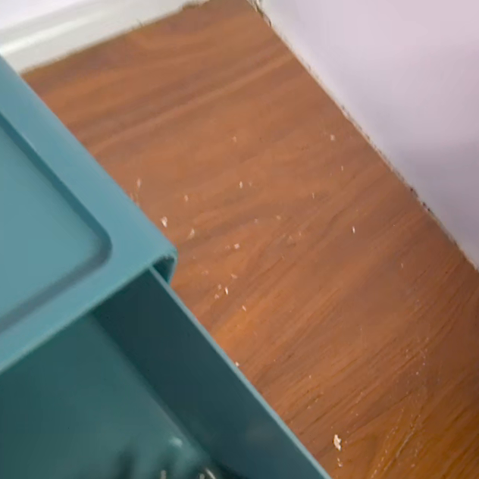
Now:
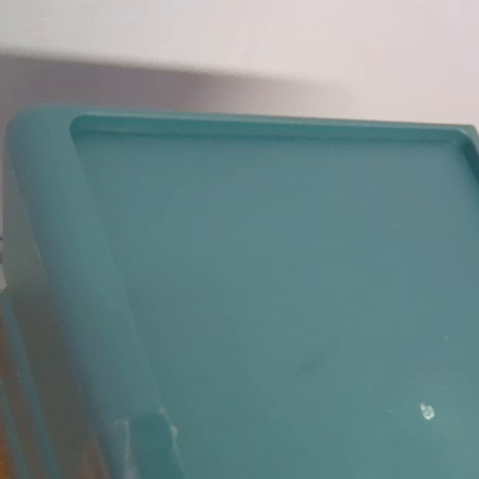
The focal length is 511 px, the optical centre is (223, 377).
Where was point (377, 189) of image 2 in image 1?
out of view
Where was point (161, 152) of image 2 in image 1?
out of view
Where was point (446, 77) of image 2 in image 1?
out of view
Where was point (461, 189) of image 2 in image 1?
out of view
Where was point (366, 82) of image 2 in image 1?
out of view
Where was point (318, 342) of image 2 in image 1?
out of view
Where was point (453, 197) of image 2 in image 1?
out of view
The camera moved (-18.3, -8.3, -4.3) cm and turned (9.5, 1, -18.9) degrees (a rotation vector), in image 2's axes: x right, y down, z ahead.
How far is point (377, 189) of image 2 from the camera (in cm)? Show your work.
In image 1: out of view, so can't triangulate
Depth by eye ≈ 16.7 cm
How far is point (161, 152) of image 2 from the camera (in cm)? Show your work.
In image 1: out of view, so can't triangulate
Depth by eye ≈ 13.4 cm
